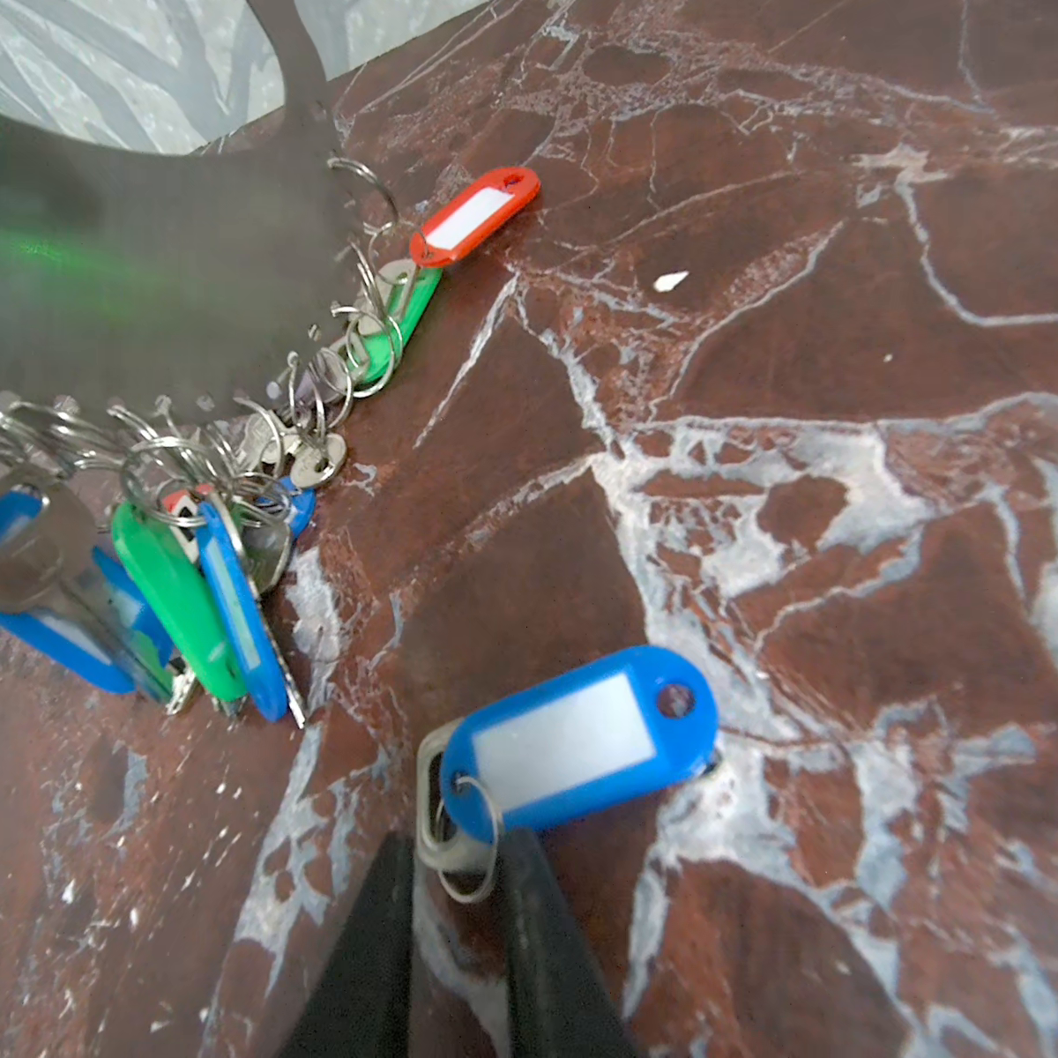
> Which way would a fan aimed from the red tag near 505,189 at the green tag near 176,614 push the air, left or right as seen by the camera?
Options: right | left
left
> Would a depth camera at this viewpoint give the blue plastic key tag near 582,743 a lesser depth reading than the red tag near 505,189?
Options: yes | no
yes
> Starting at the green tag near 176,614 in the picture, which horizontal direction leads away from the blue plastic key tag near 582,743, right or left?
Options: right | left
left
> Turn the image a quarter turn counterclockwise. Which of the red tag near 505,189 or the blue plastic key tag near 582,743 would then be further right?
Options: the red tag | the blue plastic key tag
the blue plastic key tag
